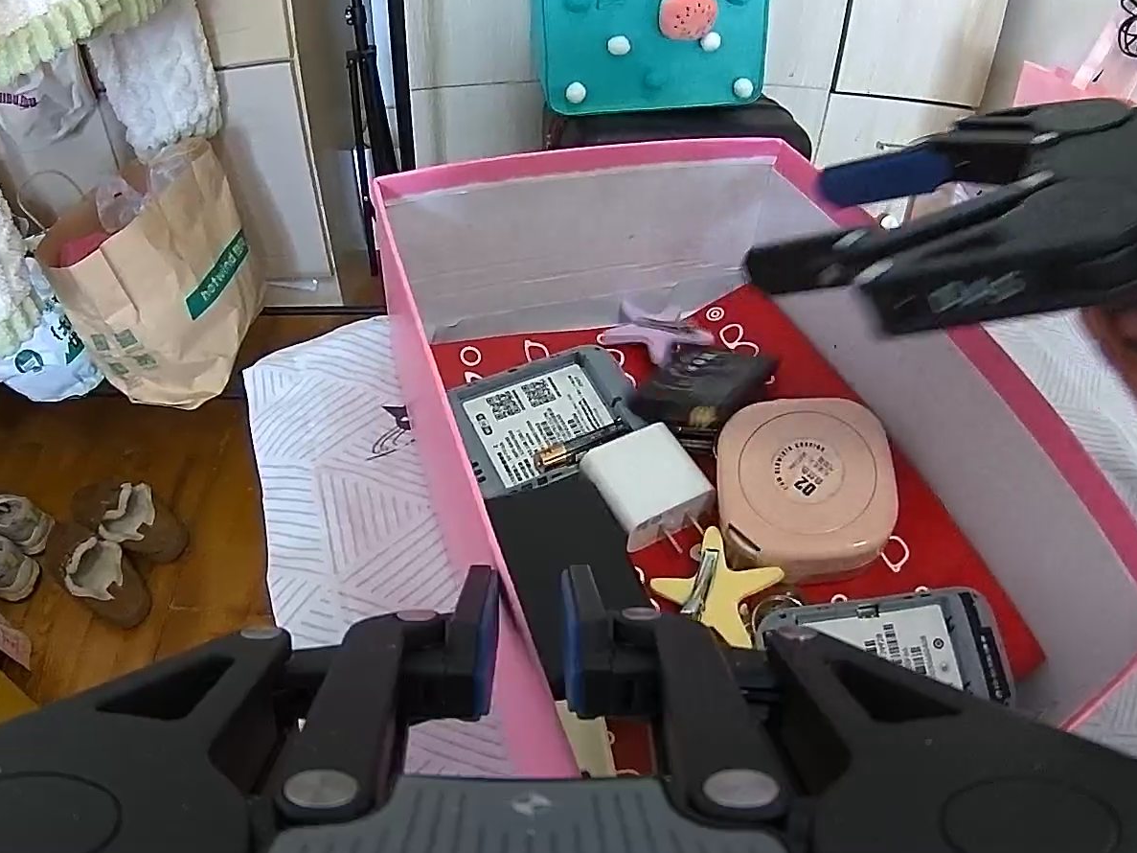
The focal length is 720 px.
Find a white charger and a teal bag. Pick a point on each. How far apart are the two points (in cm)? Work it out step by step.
White charger: pixel (653, 487), depth: about 28.3 cm
Teal bag: pixel (659, 24), depth: about 75.7 cm
Difference across the image: about 52.0 cm
Depth difference = 75.7 - 28.3 = 47.4 cm
Straight-line distance = sqrt(difference across the image^2 + depth difference^2) = sqrt(52.0^2 + 47.4^2) = 70.4 cm
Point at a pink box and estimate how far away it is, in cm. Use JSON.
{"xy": [536, 241], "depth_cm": 32.6}
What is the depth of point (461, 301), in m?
0.34
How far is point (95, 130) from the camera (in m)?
1.04
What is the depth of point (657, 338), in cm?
34.6
